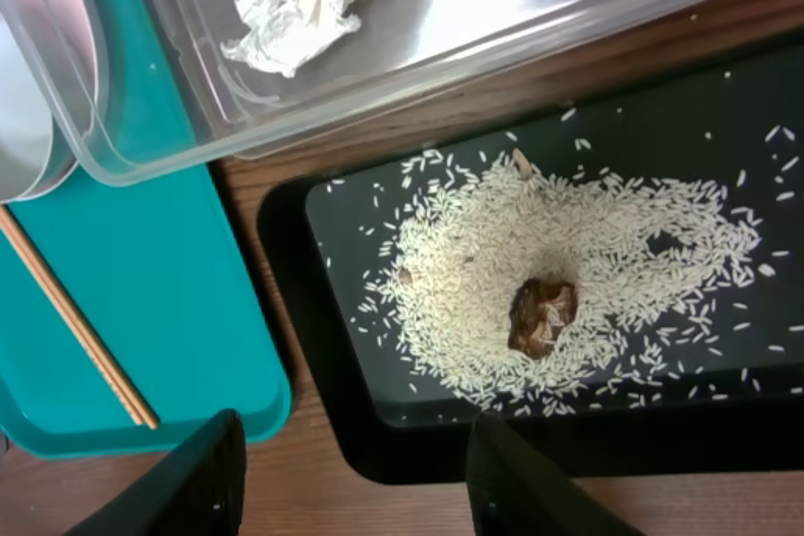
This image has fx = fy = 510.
Say whether the arm needs to shift left or right to align with the black tray near (758, 433).
1. left 2. right
2

Along the direction of approach, how far does the black tray near (758, 433) lie ahead of the tips?
1. 3.1cm 2. 1.6cm 3. 6.1cm 4. 11.7cm
4

